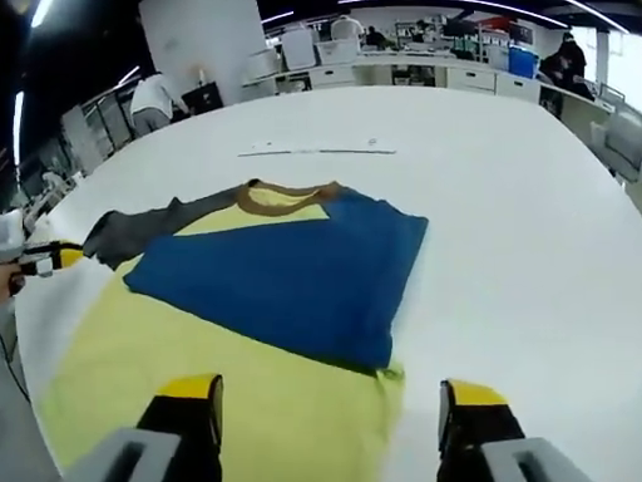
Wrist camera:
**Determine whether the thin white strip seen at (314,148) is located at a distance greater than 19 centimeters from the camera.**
Yep

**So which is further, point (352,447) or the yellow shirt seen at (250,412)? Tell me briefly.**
My answer is the yellow shirt seen at (250,412).

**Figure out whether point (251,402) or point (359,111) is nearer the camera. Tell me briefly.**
Should be point (251,402).

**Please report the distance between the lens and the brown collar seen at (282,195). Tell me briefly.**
Maybe 31.5 centimeters.

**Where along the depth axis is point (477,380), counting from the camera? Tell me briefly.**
12.5 centimeters or so.

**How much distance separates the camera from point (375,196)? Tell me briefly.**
I'd estimate 28.6 centimeters.

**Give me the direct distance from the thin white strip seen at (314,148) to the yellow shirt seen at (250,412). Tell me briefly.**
Around 38.7 centimeters.

